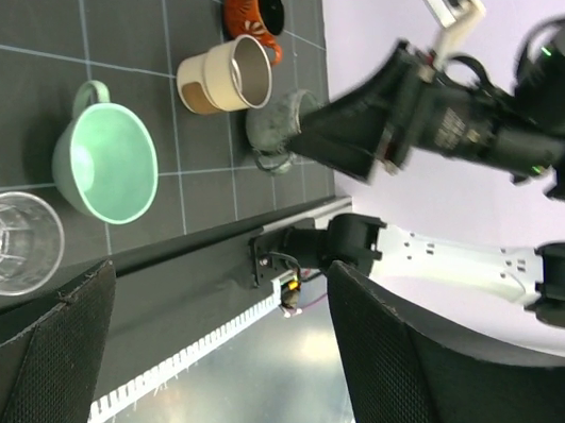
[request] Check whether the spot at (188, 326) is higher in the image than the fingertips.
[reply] No
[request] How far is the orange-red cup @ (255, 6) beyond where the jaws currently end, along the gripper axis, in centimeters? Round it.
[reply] 43 centimeters
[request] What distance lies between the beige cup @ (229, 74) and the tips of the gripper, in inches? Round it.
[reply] 13 inches
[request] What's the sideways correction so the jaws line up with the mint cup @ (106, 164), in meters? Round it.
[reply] Left by 0.10 meters
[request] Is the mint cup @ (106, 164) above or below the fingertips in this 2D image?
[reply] Above
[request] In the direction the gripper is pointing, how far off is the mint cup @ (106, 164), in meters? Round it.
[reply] 0.19 meters
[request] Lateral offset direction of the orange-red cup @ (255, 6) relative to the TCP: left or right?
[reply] Right
